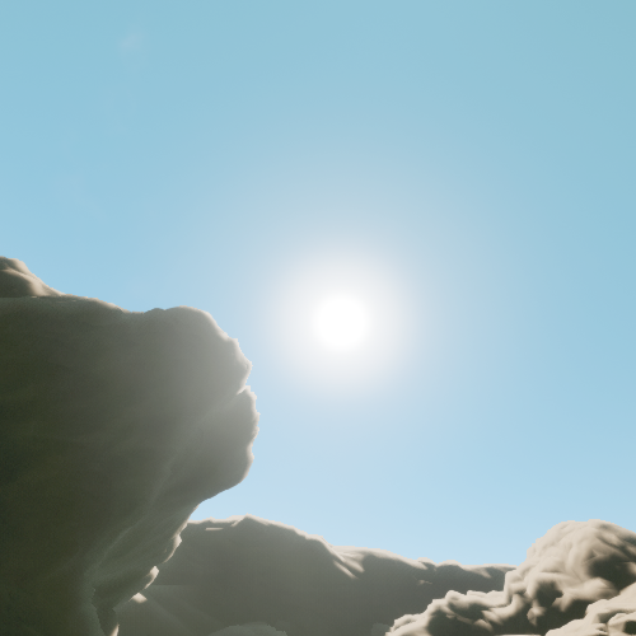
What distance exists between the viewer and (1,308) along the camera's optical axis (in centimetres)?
1654

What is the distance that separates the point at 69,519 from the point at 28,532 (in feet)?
4.07

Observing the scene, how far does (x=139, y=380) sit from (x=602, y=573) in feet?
104

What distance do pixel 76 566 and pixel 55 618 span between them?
2.28 m

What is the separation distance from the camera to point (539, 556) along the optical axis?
33.6m

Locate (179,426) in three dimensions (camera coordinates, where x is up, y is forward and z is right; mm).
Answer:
(-5355, 18891, -6765)

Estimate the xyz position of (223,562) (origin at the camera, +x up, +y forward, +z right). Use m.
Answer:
(-29.05, 45.18, -11.32)

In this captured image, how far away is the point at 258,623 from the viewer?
127 ft

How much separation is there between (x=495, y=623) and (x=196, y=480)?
81.0 feet

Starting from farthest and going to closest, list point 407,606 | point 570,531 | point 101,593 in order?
point 407,606, point 570,531, point 101,593

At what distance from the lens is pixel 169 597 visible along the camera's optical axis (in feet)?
124

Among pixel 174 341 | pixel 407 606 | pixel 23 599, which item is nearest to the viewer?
pixel 23 599

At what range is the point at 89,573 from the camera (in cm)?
1539

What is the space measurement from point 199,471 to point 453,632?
2304 cm

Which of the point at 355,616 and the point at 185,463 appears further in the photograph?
the point at 355,616

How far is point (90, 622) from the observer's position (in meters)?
12.4

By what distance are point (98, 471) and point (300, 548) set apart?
4080cm

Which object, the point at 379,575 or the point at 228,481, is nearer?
the point at 228,481

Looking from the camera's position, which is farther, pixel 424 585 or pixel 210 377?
pixel 424 585

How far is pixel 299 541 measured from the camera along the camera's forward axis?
162 ft

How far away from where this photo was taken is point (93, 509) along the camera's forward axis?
1428 centimetres

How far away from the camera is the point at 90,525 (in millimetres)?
14115

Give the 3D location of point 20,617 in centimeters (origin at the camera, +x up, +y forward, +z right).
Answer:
(-895, 1080, -886)
